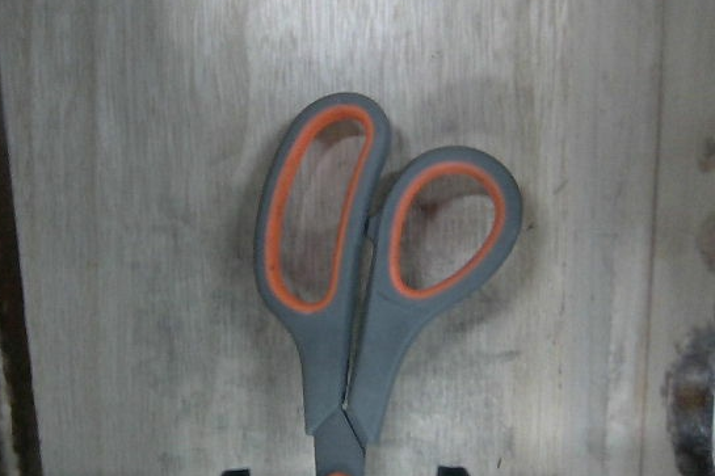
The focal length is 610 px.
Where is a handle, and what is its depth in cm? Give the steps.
Position in the image: (316, 324)
Endpoints: (254, 249), (358, 268)
Size in pixels = √((358 - 254)² + (268 - 249)²) = 106 px
True size ≈ 3.4 cm
Distance from the camera = focal length × true size / size in pixels = 610 × 3.4 / 106 = 19.6 cm
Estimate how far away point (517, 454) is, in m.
0.20
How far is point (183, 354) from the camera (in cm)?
20.7
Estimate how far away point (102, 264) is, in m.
0.20
